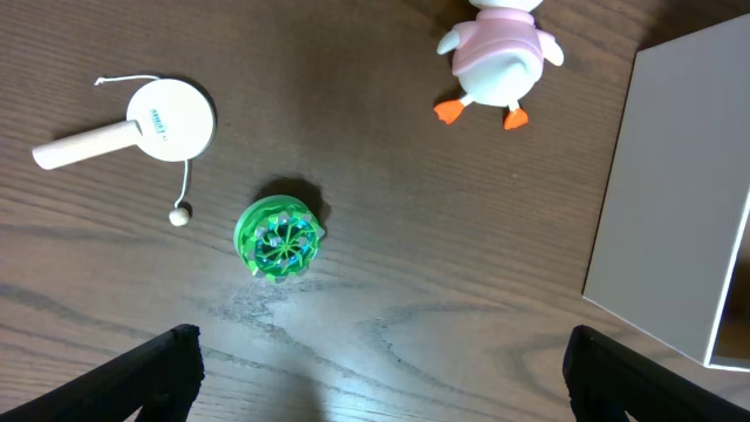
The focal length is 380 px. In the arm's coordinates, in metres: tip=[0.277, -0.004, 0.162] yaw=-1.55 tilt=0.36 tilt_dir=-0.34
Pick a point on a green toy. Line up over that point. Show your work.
Green toy: at (279, 232)
Where the gripper would land: (344, 230)
Offset right in the picture ≈ -0.041 m
Offset up in the picture ≈ 0.005 m
Picture right, in the arm's axes = (cos(yaw), sin(yaw)) = (cos(-1.55), sin(-1.55)) = (0.021, -1.000)
Picture up, in the arm's axes = (-sin(yaw), cos(yaw)) = (1.000, 0.021)
Move = offset right * picture right + offset up * picture up = -0.041 * (0.021, -1.000) + 0.005 * (1.000, 0.021) = (0.004, 0.041) m
New position = tip + move = (0.277, -0.004) + (0.004, 0.041) = (0.281, 0.037) m
Length of the move = sqrt(0.004^2 + 0.041^2) = 0.041 m
Lined up before the move (within 0.02 m)? 0.041 >= 0.02, so no
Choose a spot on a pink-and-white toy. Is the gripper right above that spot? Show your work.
Pink-and-white toy: at (500, 46)
Where the gripper would land: (344, 230)
Offset right in the picture ≈ 0.086 m
Offset up in the picture ≈ 0.114 m
Picture right, in the arm's axes = (cos(yaw), sin(yaw)) = (cos(-1.55), sin(-1.55)) = (0.021, -1.000)
Picture up, in the arm's axes = (-sin(yaw), cos(yaw)) = (1.000, 0.021)
Move = offset right * picture right + offset up * picture up = 0.086 * (0.021, -1.000) + 0.114 * (1.000, 0.021) = (0.116, -0.084) m
New position = tip + move = (0.277, -0.004) + (0.116, -0.084) = (0.393, -0.088) m
Length of the move = sqrt(0.116^2 + (-0.084)^2) = 0.143 m
Lined up (within 0.02 m)? 0.143 >= 0.02, so no
